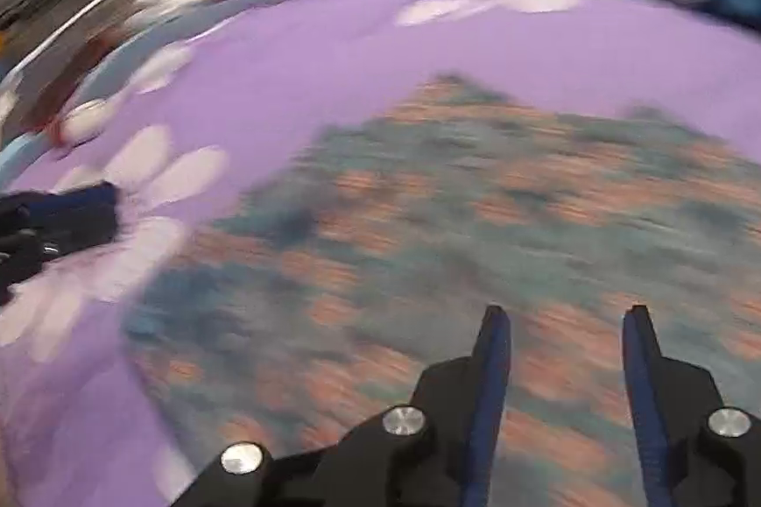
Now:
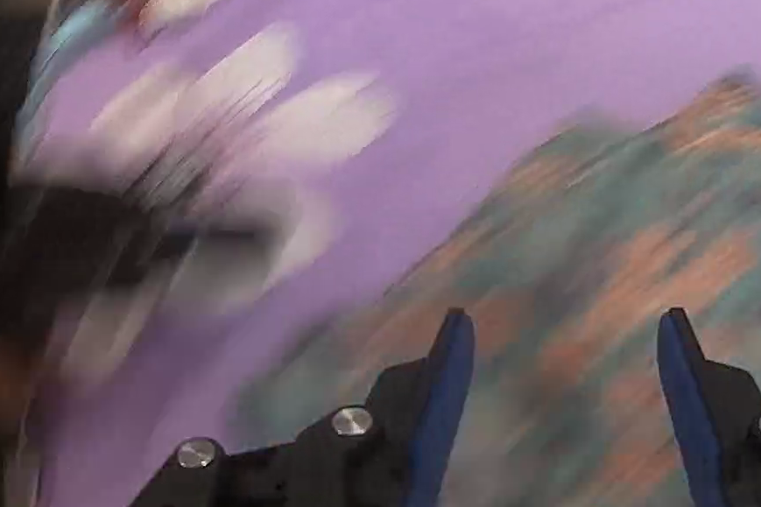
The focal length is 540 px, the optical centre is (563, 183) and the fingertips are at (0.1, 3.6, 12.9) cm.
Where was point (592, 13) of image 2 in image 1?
[368, 63]
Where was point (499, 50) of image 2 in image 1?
[300, 106]
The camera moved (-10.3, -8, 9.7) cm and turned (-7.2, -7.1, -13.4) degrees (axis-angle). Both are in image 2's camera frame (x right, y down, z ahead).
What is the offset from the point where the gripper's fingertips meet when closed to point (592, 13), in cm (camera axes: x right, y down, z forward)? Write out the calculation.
Match in image 1: (368, 63)
Lens distortion: too large to triangulate
Depth ≈ 34.7 cm
Right of the camera ≈ 2.0 cm
Down from the camera ≈ -11.4 cm
Offset = (right, down, depth) - fingertips = (2.0, -11.4, 34.7) - (0.1, 3.6, 12.9) = (1.9, -15.0, 21.8) cm
Is that point where the fingertips would close? no
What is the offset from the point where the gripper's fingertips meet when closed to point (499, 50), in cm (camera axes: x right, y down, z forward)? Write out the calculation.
Match in image 1: (300, 106)
Lens distortion: too large to triangulate
Depth ≈ 31.2 cm
Right of the camera ≈ -3.8 cm
Down from the camera ≈ -7.9 cm
Offset = (right, down, depth) - fingertips = (-3.8, -7.9, 31.2) - (0.1, 3.6, 12.9) = (-3.9, -11.5, 18.3) cm
Is that point where the fingertips would close? no
